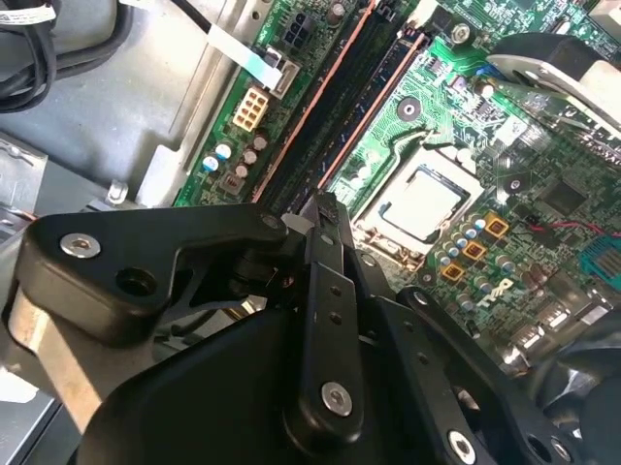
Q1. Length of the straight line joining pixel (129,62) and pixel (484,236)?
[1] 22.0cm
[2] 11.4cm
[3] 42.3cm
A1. 1

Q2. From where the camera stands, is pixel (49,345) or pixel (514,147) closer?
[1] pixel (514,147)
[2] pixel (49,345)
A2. 2

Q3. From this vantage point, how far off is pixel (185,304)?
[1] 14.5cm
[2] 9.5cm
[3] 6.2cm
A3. 2

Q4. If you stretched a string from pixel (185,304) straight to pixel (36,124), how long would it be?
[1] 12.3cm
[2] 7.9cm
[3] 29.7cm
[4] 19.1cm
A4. 4

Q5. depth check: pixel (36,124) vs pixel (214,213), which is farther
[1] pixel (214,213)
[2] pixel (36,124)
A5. 2

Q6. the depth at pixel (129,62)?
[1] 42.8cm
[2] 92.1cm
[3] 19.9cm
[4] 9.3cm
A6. 3

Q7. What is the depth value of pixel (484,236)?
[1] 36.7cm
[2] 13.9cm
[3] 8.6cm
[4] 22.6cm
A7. 4

